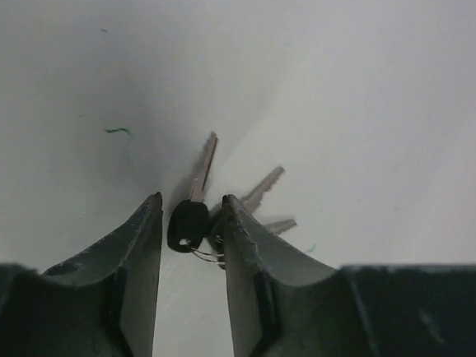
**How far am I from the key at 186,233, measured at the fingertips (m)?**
0.021 metres.

